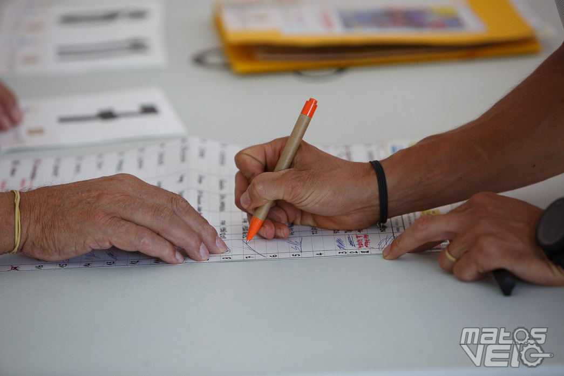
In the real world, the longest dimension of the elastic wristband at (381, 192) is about 6.2 cm.
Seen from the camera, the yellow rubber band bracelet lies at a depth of 73.2 cm.
